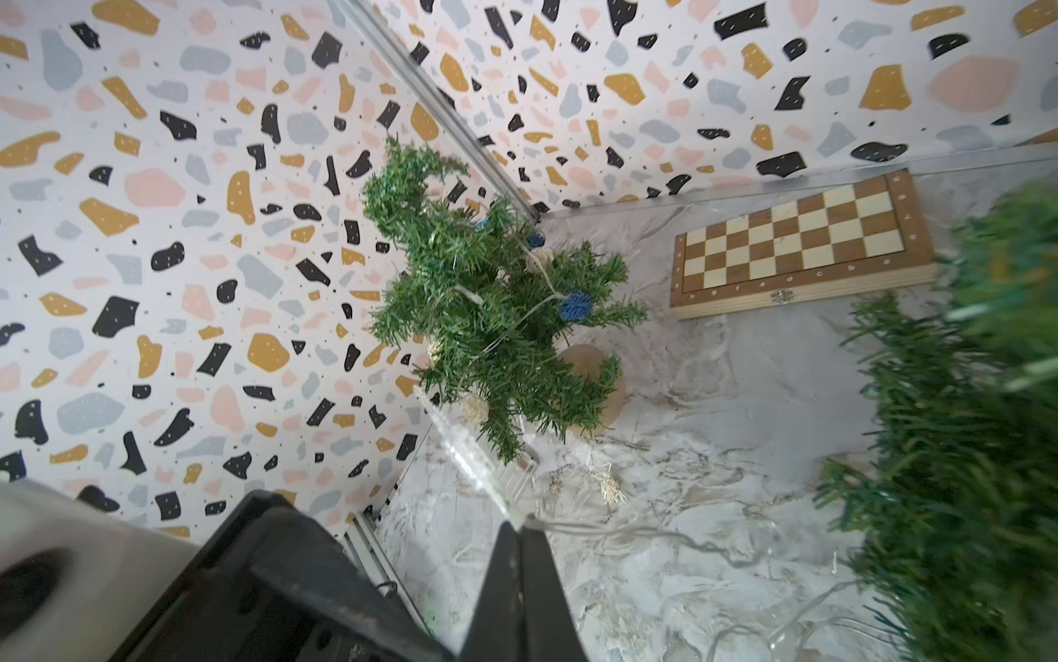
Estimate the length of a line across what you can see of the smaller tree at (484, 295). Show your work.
True size ≈ 19.3 cm
Edges: (428, 389), (529, 220)
Apparent size = √((529 − 428)² + (389 − 220)²) = 197 px
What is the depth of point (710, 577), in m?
0.347
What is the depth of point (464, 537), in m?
0.554
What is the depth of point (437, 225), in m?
0.317
